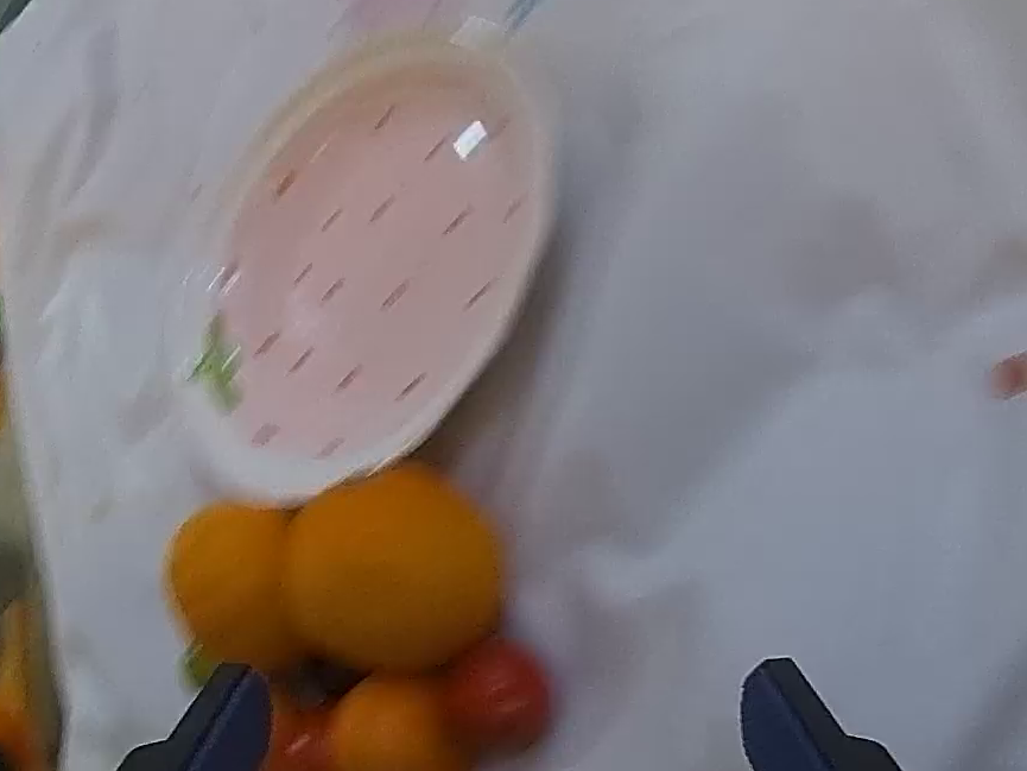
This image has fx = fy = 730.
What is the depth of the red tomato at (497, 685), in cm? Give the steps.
True span: about 2.9 cm
Edges: (497, 639), (497, 749)
Span in the image = 749 - 639 = 110 px
Distance = focal length * true span / span in the image = 730 * 2.9 / 110 = 19.2 cm
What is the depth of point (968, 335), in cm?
14.3
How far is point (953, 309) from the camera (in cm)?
14.5
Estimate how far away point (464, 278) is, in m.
0.245
